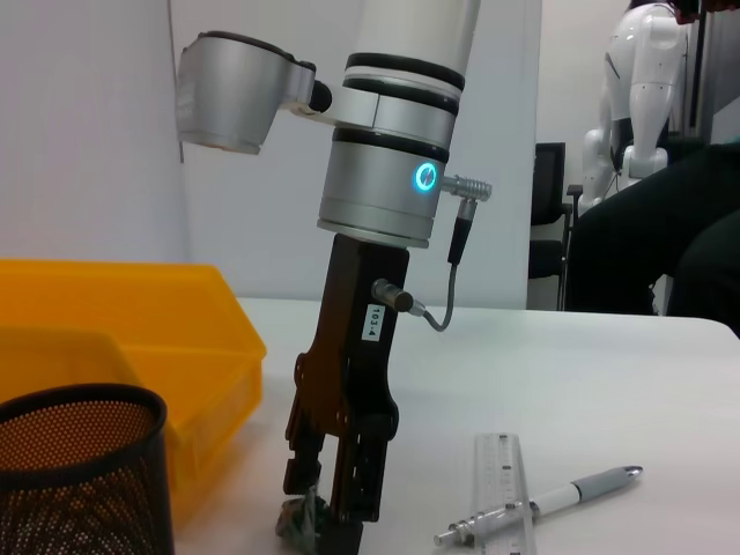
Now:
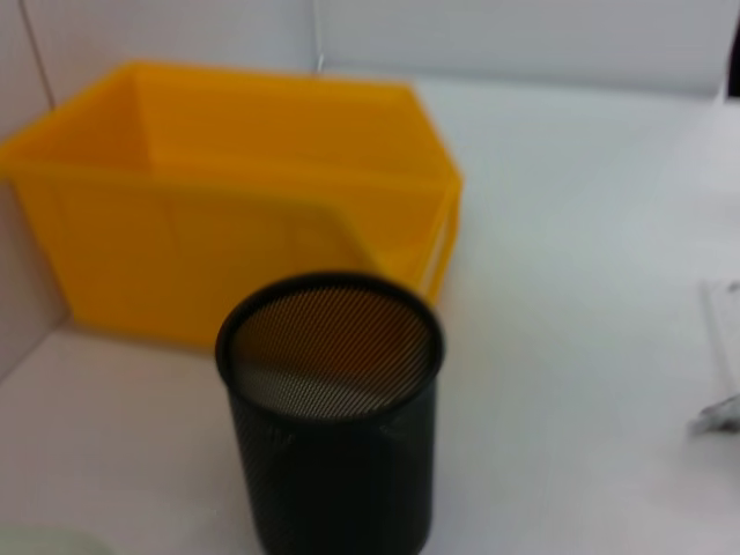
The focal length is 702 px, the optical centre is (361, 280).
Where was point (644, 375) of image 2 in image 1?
[411, 506]
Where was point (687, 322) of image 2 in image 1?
[459, 465]
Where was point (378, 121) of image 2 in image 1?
[188, 302]
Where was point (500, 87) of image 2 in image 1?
hidden
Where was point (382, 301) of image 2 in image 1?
[133, 407]
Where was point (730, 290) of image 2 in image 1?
[500, 438]
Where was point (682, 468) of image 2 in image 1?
out of view
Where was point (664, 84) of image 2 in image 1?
[479, 305]
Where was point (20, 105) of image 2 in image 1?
out of view
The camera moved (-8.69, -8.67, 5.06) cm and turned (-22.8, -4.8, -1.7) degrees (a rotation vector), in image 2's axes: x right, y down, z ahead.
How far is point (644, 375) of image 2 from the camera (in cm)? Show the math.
Match in image 1: (411, 506)
Lens distortion: small
Corrected for the turn = (411, 506) rotated by (22.8, 4.8, 1.7) degrees = (465, 222)
Shift in x = 465 − 644 = -179 px
Pixels from centre = 465 − 361 = 104 px
Depth = (focal length × move right − pixels from centre × move ahead) ÷ shift = (702 × (-8.69) − 104 × 5.06) ÷ (-179) = (-6100.38 − 526.24) ÷ (-179) = -6626.62 ÷ (-179) = 37.0 cm
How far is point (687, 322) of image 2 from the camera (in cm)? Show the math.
Match in image 1: (459, 465)
Lens distortion: small
Corrected for the turn = (459, 465) rotated by (22.8, 4.8, 1.7) degrees = (516, 185)
Shift in x = 516 − 687 = -171 px
Pixels from centre = 516 − 361 = 155 px
Depth = (focal length × move right − pixels from centre × move ahead) ÷ shift = (702 × (-8.69) − 155 × 5.06) ÷ (-171) = (-6100.38 − 784.3) ÷ (-171) = -6884.68 ÷ (-171) = 40.3 cm
